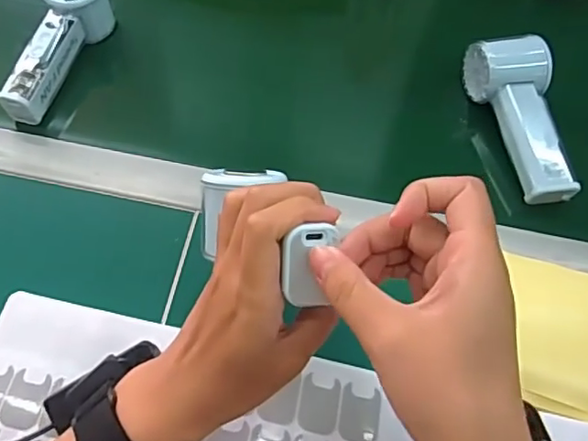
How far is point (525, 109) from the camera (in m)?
0.467
